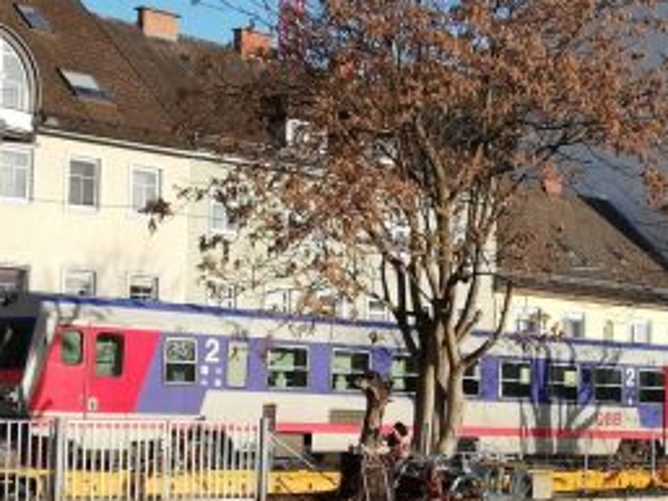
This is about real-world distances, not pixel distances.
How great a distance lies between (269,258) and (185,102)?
9.28 ft

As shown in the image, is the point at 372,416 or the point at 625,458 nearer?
the point at 372,416

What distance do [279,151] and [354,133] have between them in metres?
1.61

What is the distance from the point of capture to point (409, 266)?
2807cm

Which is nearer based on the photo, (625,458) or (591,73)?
(591,73)

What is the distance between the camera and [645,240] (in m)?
63.4

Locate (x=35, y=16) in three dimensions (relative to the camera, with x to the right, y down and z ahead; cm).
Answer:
(-776, -609, 4821)

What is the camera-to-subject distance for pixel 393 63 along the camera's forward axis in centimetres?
2684

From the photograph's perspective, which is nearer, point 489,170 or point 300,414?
point 489,170

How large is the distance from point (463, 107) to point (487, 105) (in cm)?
35

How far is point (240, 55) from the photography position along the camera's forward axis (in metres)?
32.5

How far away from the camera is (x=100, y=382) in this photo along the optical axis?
3197 centimetres

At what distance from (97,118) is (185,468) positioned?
19852mm

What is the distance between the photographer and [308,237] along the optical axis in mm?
26927

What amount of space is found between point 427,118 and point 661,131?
3.51 metres

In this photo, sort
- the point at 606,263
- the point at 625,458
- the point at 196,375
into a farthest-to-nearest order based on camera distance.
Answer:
the point at 606,263
the point at 625,458
the point at 196,375

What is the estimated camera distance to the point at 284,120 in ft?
92.3

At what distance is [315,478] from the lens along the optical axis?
30.9 meters

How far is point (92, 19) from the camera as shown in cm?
4989

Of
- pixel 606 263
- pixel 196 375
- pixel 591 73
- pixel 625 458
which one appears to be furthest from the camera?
pixel 606 263

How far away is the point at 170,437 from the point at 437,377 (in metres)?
4.96

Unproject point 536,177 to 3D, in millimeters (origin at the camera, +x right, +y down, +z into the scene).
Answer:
(3217, -1154, 29017)

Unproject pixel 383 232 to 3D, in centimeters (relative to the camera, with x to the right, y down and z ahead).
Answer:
(73, -27, 2682)
